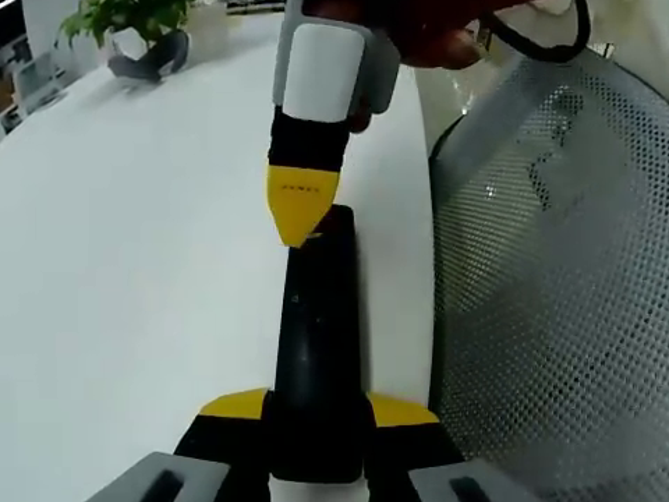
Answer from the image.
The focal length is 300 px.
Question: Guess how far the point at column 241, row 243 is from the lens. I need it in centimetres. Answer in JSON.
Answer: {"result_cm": 18.2}

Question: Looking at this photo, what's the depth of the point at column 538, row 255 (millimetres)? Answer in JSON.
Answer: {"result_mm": 124}

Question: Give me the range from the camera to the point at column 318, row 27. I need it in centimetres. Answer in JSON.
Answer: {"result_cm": 6.4}

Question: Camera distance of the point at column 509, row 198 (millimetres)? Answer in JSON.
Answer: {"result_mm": 154}

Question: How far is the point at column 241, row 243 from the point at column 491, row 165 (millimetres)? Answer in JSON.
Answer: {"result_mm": 175}

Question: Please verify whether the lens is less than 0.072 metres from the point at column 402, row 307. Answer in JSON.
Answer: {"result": false}

